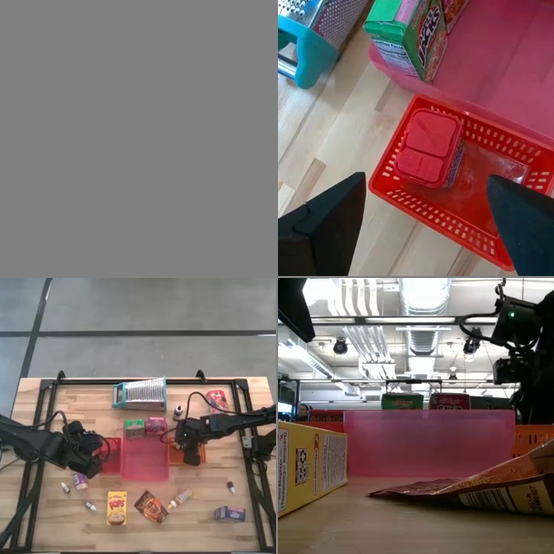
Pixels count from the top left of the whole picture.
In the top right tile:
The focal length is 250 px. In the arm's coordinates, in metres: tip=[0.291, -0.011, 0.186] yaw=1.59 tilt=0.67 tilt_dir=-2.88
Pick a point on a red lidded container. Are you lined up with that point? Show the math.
Red lidded container: pixel (425, 146)
Going straight down, the gripper lands at: (444, 203)
Gap right in the picture ≈ -0.011 m
Gap up in the picture ≈ 0.045 m
Picture right, in the arm's axes = (cos(yaw), sin(yaw)) = (cos(1.59), sin(1.59)) = (-0.019, 1.000)
Picture up, in the arm's axes = (-sin(yaw), cos(yaw)) = (-1.000, -0.019)
Move = gap right × picture right + gap up × picture up = -0.011 × (-0.019, 1.000) + 0.045 × (-1.000, -0.019) = (-0.045, -0.012) m
Goal = tip + move = (0.291, -0.011) + (-0.045, -0.012) = (0.246, -0.023) m
Length of the move = √((-0.045)² + (-0.012)²) = 0.047 m
Lined up (within 0.02 m)? 0.047 ≥ 0.02, so no
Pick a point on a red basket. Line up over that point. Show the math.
Red basket: pixel (410, 202)
Going straight down, the gripper lands at: (444, 203)
Gap right in the picture ≈ -0.035 m
Gap up in the picture ≈ 0.001 m
Picture right, in the arm's axes = (cos(yaw), sin(yaw)) = (cos(1.59), sin(1.59)) = (-0.019, 1.000)
Picture up, in the arm's axes = (-sin(yaw), cos(yaw)) = (-1.000, -0.019)
Move = gap right × picture right + gap up × picture up = -0.035 × (-0.019, 1.000) + 0.001 × (-1.000, -0.019) = (0.000, -0.035) m
Goal = tip + move = (0.291, -0.011) + (0.000, -0.035) = (0.291, -0.046) m
Length of the move = √(0.000² + (-0.035)²) = 0.035 m
Lined up before the move (within 0.02 m)? 0.035 ≥ 0.02, so no
